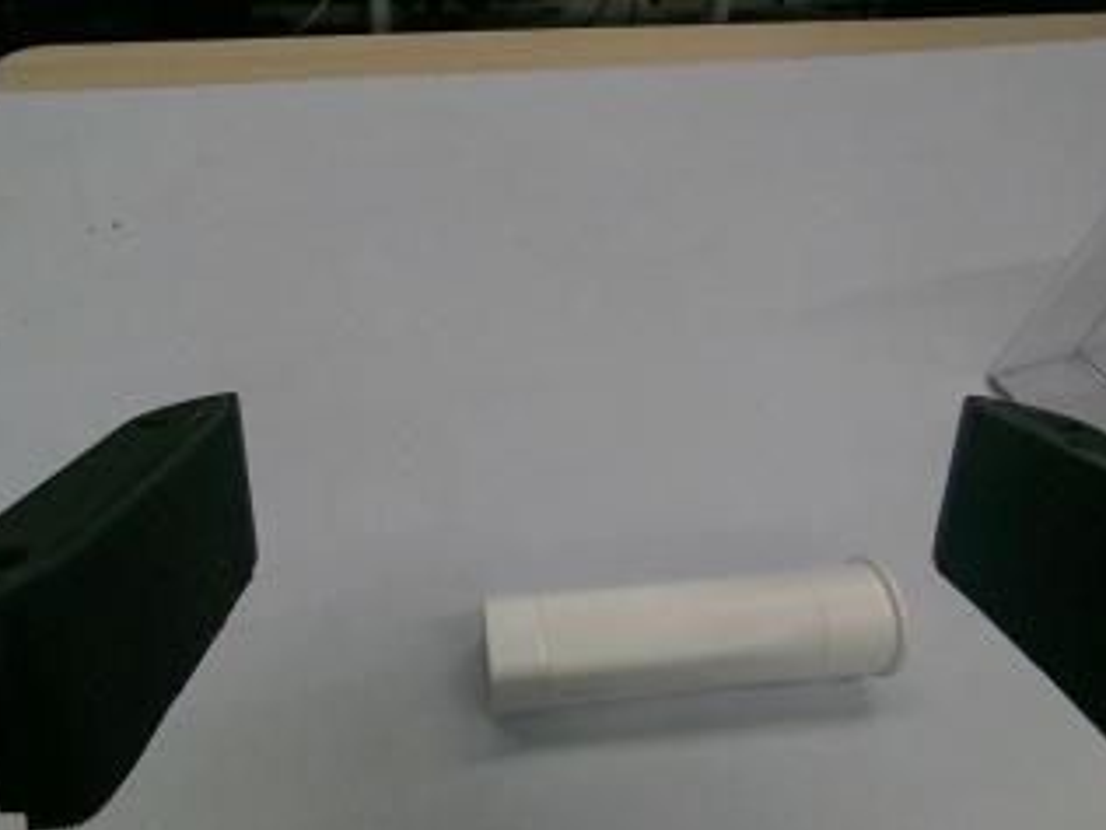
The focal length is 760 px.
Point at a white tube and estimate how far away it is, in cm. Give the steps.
Position in the image: (691, 632)
Edges: (487, 658), (902, 616)
Span in the image = √((902 - 487)² + (658 - 616)²) = 417 px
Physical span ≈ 8.9 cm
Distance = focal length × physical span / span in the image = 760 × 8.9 / 417 = 16.2 cm
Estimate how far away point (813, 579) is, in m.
0.167
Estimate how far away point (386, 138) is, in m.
0.316
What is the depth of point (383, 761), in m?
0.155
